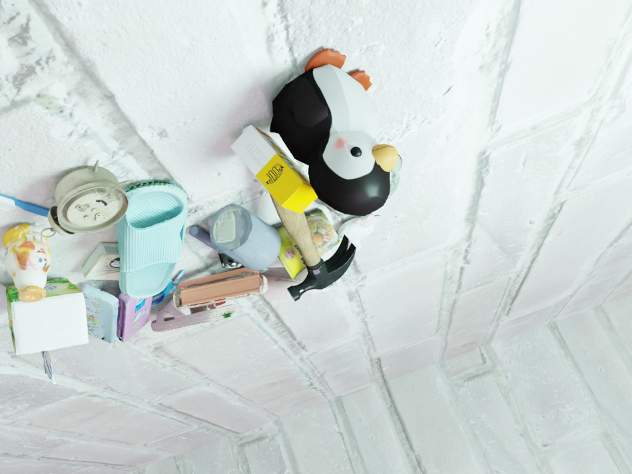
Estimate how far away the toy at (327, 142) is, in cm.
74.8
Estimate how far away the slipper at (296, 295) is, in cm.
115.6
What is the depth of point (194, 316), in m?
1.170
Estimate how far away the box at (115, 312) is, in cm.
115.3
